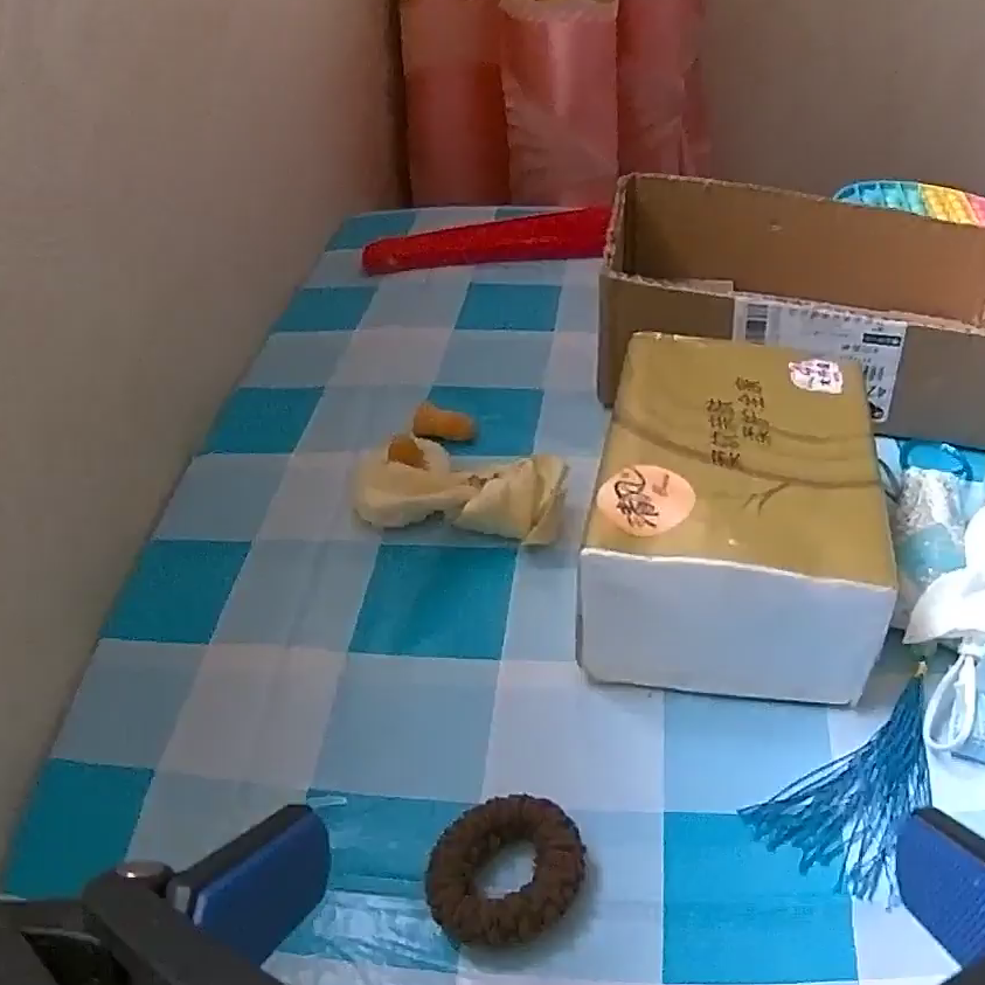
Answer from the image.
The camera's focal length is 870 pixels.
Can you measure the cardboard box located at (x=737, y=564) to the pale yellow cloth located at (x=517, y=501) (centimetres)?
approx 10.8 centimetres

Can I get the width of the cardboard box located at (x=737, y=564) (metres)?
0.092 metres, roughly.

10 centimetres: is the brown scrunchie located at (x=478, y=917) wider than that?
No

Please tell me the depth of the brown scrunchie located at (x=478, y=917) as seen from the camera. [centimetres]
21.7 centimetres or so.

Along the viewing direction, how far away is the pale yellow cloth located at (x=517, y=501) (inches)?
The pale yellow cloth located at (x=517, y=501) sits about 12.7 inches away.

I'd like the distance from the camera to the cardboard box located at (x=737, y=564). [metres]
Depth: 0.246 metres.

